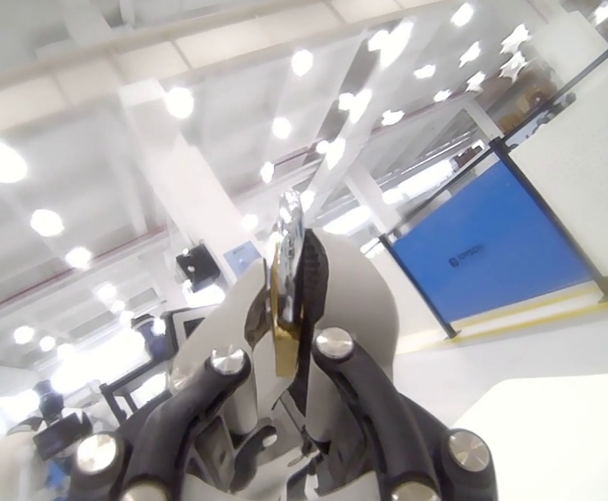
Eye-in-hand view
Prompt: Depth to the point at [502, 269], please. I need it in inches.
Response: 105.5 in

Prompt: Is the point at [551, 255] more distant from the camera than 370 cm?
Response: No

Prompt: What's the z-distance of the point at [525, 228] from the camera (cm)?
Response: 241.4 cm

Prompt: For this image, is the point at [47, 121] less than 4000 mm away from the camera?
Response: Yes

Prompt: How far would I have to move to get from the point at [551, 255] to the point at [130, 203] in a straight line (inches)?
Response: 152.2 in

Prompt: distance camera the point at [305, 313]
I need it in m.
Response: 0.121 m

